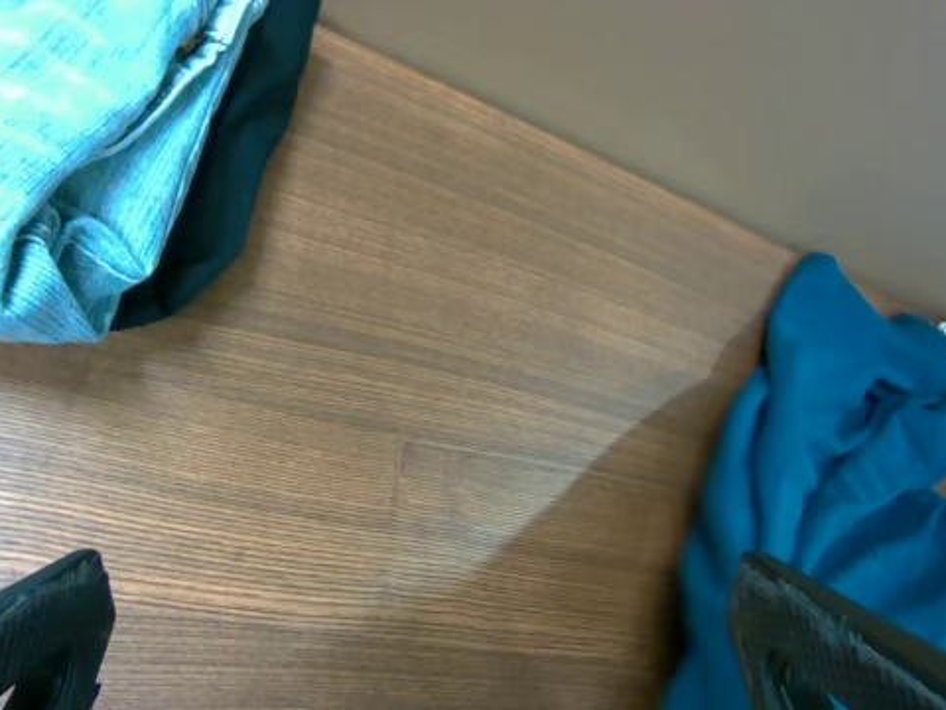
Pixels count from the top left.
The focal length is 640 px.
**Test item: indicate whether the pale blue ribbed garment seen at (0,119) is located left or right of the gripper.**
Left.

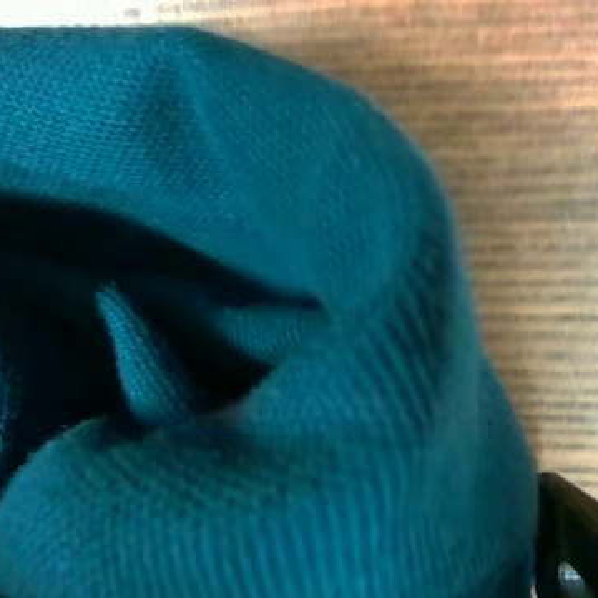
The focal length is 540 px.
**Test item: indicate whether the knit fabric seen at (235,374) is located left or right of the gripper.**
Left.

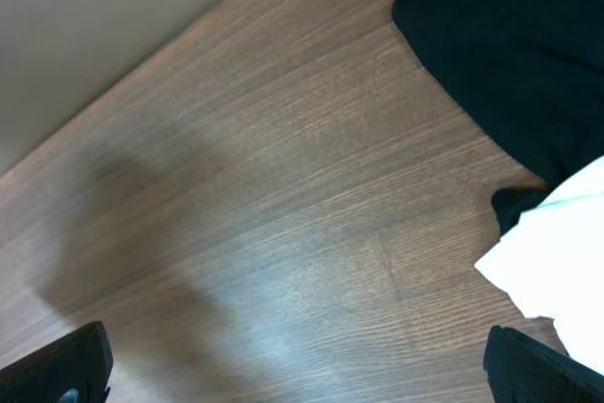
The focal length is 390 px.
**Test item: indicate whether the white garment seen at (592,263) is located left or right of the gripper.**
Right.

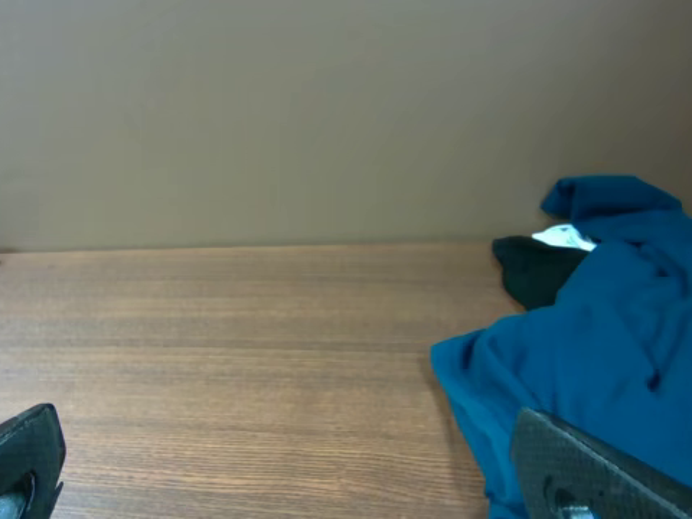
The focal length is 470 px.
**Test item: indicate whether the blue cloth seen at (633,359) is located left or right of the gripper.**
Right.

